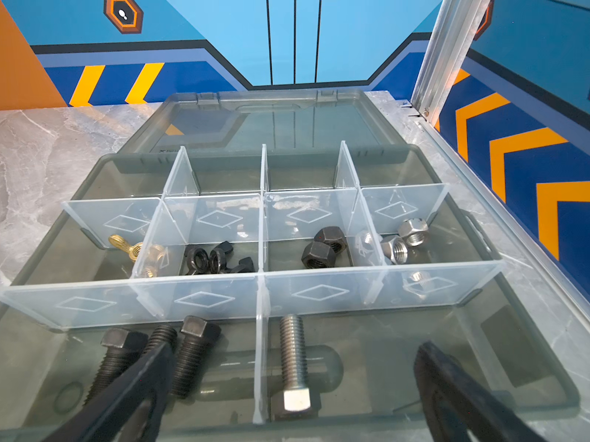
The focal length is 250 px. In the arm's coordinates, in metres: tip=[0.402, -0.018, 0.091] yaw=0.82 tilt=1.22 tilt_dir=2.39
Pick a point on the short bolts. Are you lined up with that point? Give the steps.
Short bolts: pixel (193, 355)
Going straight down, the gripper lands at: (295, 389)
Offset right in the image ≈ -0.063 m
Offset up in the image ≈ 0.018 m
Image right, in the arm's axes = (cos(yaw), sin(yaw)) = (cos(0.82), sin(0.82)) = (0.682, 0.731)
Image up, in the arm's axes = (-sin(yaw), cos(yaw)) = (-0.731, 0.682)
Move = offset right × image right + offset up × image up = -0.063 × (0.682, 0.731) + 0.018 × (-0.731, 0.682) = (-0.056, -0.034) m
New position = tip + move = (0.402, -0.018) + (-0.056, -0.034) = (0.346, -0.052) m
Distance to move = √((-0.056)² + (-0.034)²) = 0.066 m
Lined up (within 0.02 m)? 0.066 ≥ 0.02, so no
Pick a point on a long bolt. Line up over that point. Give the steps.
Long bolt: pixel (291, 351)
Going straight down, the gripper lands at: (295, 389)
Offset right in the image ≈ -0.002 m
Offset up in the image ≈ 0.020 m
Image right, in the arm's axes = (cos(yaw), sin(yaw)) = (cos(0.82), sin(0.82)) = (0.682, 0.731)
Image up, in the arm's axes = (-sin(yaw), cos(yaw)) = (-0.731, 0.682)
Move = offset right × image right + offset up × image up = -0.002 × (0.682, 0.731) + 0.020 × (-0.731, 0.682) = (-0.016, 0.012) m
New position = tip + move = (0.402, -0.018) + (-0.016, 0.012) = (0.386, -0.006) m
Distance to move = √((-0.016)² + 0.012²) = 0.02000 m
Lined up to begin with (within 0.02 m)? 0.02000 ≥ 0.02, so no
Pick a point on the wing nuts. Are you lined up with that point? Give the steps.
Wing nuts: pixel (126, 245)
Going straight down, the gripper lands at: (295, 389)
Offset right in the image ≈ -0.140 m
Offset up in the image ≈ 0.095 m
Image right, in the arm's axes = (cos(yaw), sin(yaw)) = (cos(0.82), sin(0.82)) = (0.682, 0.731)
Image up, in the arm's axes = (-sin(yaw), cos(yaw)) = (-0.731, 0.682)
Move = offset right × image right + offset up × image up = -0.140 × (0.682, 0.731) + 0.095 × (-0.731, 0.682) = (-0.165, -0.038) m
New position = tip + move = (0.402, -0.018) + (-0.165, -0.038) = (0.237, -0.056) m
Distance to move = √((-0.165)² + (-0.038)²) = 0.169 m
Lined up (within 0.02 m)? 0.169 ≥ 0.02, so no
